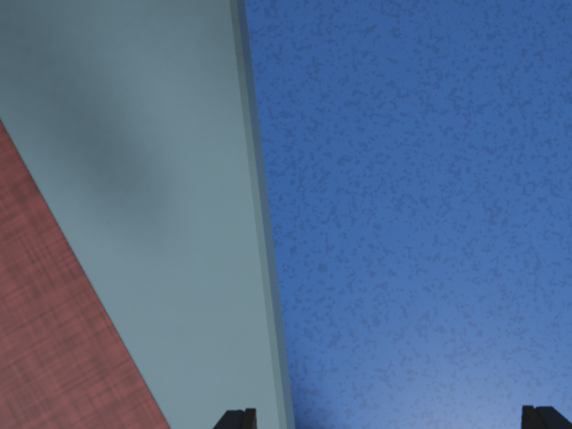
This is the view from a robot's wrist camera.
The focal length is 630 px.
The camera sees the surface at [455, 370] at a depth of 0.89m.
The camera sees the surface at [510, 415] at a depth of 0.88m.
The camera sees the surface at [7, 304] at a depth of 0.19m.
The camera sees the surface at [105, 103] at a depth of 0.19m.
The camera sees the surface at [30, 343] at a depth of 0.19m.
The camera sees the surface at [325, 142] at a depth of 0.93m.
